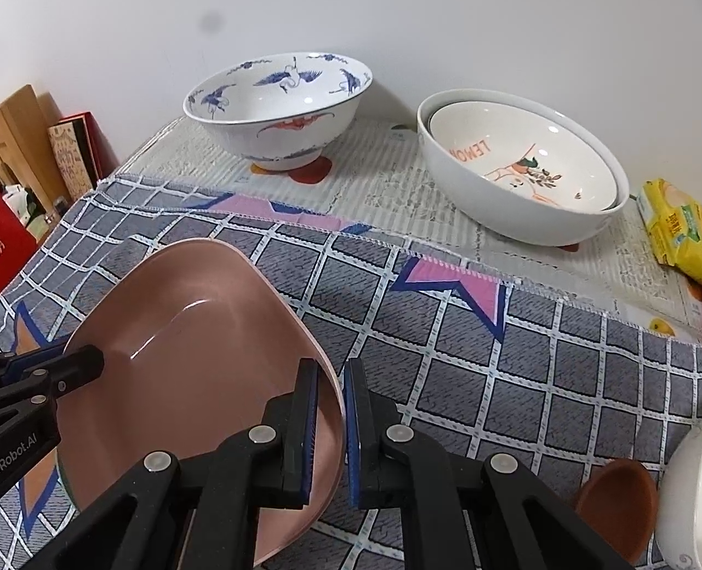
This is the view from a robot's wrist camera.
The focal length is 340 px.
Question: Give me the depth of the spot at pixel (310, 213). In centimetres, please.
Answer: 25.6

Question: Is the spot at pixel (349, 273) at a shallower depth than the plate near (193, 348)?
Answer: no

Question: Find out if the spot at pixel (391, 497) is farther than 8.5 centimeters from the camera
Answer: no

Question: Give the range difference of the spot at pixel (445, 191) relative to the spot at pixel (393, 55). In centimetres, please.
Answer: -6.2

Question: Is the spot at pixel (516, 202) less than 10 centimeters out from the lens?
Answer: no

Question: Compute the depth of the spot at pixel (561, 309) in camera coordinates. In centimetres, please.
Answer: 20.6

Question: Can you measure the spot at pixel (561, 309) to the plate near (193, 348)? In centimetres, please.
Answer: 23.2

